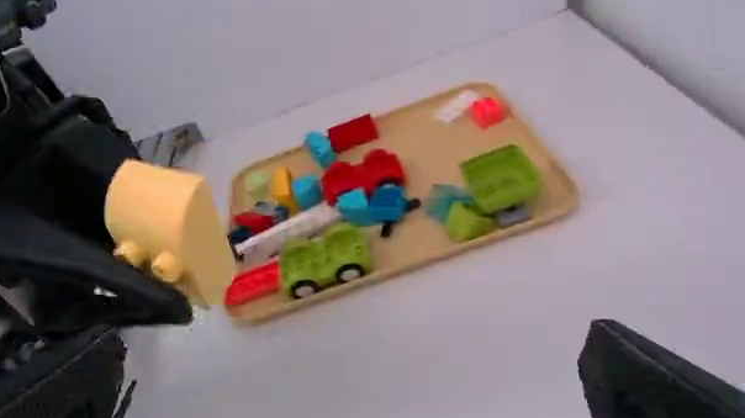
the green block at pixel <503, 180> camera distance:
47.2cm.
the green block at pixel <503, 180> horizontal side vs hand:
Right.
